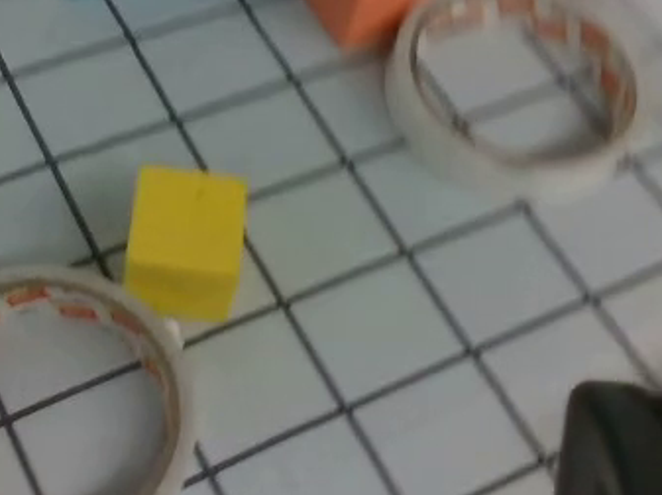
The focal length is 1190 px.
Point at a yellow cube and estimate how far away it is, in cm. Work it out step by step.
Pixel: (185, 242)
Edges: (176, 314), (195, 172)
Span in the image = √((195 − 176)² + (314 − 172)²) = 143 px
Physical span ≈ 4.5 cm
Distance = focal length × physical span / span in the image = 1190 × 4.5 / 143 = 37.4 cm
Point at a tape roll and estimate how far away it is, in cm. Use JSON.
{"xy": [85, 299], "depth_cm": 36.2}
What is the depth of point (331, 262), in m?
0.394
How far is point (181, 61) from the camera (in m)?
0.436
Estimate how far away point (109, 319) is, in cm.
36.5
